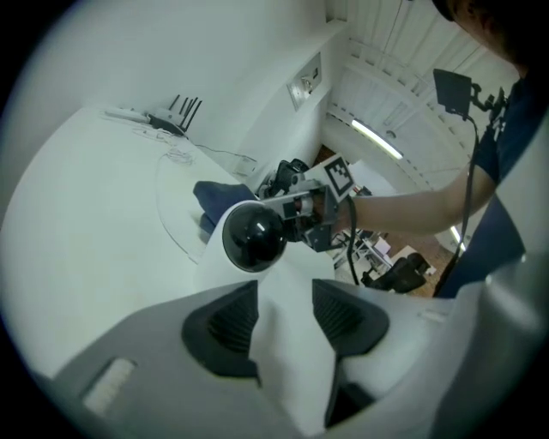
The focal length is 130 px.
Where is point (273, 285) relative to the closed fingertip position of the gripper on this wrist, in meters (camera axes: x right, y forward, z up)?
(-0.019, 0.077, -0.052)

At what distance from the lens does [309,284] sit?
23.9cm

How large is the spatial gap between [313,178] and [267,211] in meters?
0.111

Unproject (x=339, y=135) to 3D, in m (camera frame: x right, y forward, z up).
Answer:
(1.641, 3.061, 2.308)

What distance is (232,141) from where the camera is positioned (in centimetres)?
99.0

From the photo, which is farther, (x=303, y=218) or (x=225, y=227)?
(x=303, y=218)

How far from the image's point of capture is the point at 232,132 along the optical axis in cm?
92.7

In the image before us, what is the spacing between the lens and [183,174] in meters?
0.277

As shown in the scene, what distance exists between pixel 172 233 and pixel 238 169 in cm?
122.3

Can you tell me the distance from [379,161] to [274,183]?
3102mm

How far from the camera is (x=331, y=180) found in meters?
0.172

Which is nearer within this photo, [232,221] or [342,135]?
[232,221]

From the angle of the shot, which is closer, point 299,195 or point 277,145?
point 299,195

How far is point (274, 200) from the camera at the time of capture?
15.4cm

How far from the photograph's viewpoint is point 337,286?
72 mm

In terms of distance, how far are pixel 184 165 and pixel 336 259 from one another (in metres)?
2.168

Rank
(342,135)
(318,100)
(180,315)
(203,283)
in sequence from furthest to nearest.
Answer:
1. (342,135)
2. (318,100)
3. (203,283)
4. (180,315)

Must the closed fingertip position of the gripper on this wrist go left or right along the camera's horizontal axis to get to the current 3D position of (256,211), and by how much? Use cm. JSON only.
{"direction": "left", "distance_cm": 2.7}

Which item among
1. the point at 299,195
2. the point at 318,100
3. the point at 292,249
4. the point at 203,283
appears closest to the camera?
the point at 203,283

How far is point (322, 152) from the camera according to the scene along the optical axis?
417.9 cm

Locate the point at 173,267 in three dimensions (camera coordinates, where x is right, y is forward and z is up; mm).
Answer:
(-119, 115, -57)

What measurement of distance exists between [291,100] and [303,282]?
5.169ft

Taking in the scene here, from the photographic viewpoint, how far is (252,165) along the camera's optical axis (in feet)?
4.476

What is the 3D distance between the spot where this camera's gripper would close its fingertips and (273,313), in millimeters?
82

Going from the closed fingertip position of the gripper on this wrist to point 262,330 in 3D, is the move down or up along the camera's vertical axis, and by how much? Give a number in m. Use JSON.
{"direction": "down", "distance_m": 0.075}

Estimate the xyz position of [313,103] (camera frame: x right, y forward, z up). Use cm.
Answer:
(45.1, 138.9, 156.2)

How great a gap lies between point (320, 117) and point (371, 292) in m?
3.454
